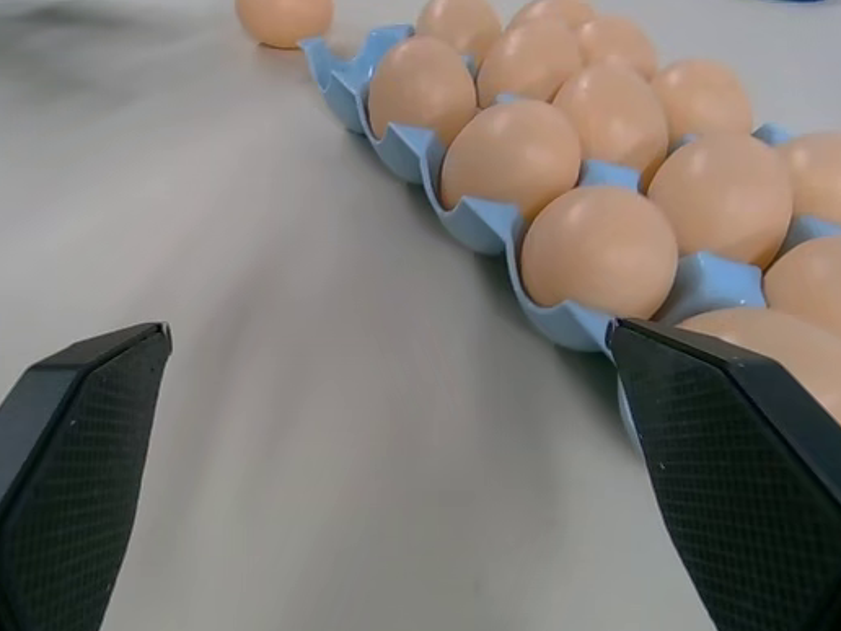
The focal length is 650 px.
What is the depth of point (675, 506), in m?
0.084
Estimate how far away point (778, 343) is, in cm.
14.5
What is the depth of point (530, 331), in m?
0.192
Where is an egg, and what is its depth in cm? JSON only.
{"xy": [600, 250], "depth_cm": 16.7}
